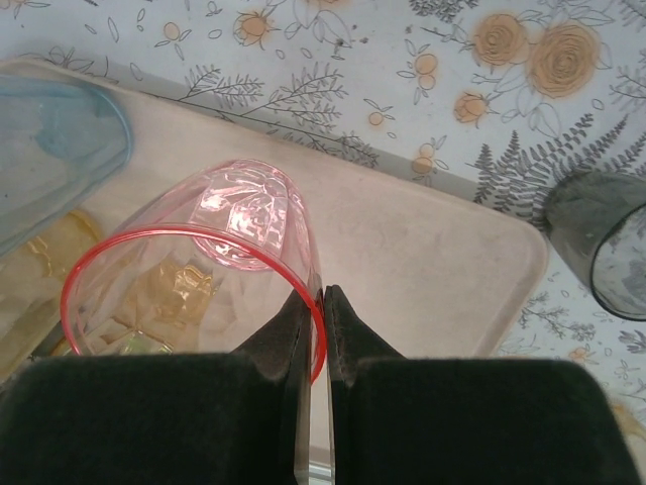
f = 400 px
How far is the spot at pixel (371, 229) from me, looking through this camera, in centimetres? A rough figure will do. 28 centimetres
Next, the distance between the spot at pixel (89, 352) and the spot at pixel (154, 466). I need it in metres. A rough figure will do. 0.13 metres
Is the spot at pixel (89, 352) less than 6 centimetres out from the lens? No
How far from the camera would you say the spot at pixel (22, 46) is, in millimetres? 239 millimetres
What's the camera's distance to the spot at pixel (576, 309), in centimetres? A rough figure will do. 30 centimetres
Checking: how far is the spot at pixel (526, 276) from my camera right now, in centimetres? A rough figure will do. 29 centimetres
